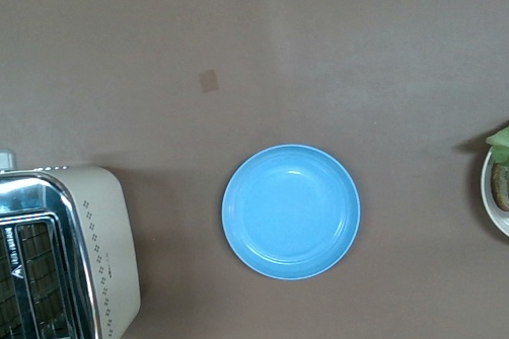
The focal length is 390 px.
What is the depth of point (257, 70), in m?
0.56
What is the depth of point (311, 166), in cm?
56.6
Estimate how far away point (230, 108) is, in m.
0.57
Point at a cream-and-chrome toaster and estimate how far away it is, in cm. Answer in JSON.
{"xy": [40, 242], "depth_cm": 44.7}
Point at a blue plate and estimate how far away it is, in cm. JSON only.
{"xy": [289, 206], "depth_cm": 57.9}
